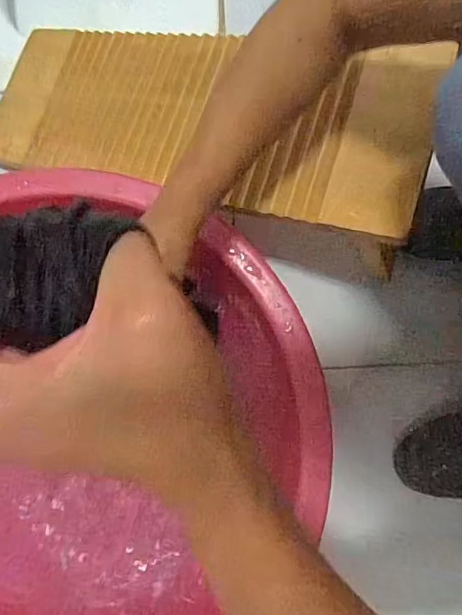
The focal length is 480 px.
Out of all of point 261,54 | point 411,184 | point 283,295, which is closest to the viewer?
point 261,54

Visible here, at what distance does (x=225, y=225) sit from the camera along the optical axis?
0.48 metres

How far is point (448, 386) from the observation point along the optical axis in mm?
596

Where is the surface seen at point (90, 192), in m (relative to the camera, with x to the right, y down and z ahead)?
(-0.144, -0.119, 0.481)

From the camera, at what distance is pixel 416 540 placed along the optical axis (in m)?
0.58

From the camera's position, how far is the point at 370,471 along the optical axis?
58.8cm

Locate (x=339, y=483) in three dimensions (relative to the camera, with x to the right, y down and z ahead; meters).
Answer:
(0.129, 0.207, 0.584)

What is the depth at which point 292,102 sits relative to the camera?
344 millimetres

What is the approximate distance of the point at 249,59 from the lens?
13.75 inches

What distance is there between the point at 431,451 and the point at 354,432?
9.2 cm

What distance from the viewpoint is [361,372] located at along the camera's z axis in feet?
2.01

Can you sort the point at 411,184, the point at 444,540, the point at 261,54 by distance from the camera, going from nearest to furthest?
1. the point at 261,54
2. the point at 411,184
3. the point at 444,540

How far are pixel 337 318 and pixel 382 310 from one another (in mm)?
58

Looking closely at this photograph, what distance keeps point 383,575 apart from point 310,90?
54.4 cm

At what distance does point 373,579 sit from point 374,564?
0.02 m

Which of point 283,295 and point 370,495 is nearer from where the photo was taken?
point 283,295

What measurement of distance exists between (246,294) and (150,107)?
0.830 ft

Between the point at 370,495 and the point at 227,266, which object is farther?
the point at 370,495

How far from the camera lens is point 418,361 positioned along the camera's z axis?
60.4 centimetres

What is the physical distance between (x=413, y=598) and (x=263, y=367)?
35.1 cm

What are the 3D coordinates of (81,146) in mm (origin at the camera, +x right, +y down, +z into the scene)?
(-181, -195, 560)

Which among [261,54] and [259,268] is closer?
[261,54]

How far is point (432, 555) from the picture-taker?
0.58 meters
